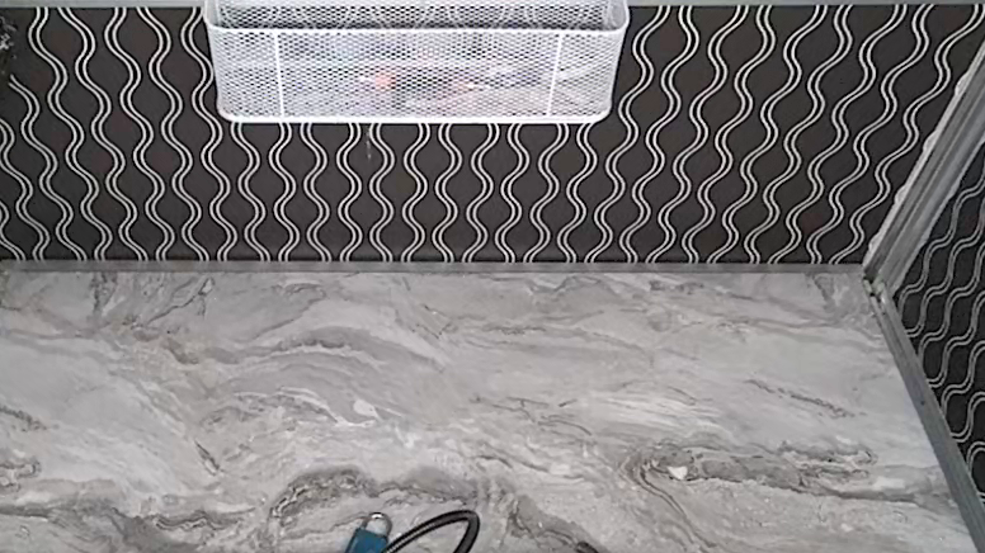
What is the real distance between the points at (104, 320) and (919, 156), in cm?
100.1
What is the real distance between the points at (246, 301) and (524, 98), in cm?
45.7
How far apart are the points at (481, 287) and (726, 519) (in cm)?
40.8
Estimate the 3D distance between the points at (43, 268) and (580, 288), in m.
0.703
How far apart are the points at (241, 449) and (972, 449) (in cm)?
83.0
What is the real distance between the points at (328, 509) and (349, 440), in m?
0.089
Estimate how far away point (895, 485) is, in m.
1.025
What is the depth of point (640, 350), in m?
1.137
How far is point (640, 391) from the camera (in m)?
1.105
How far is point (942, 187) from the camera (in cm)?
112.2
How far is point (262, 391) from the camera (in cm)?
109.9
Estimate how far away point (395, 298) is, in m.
1.191
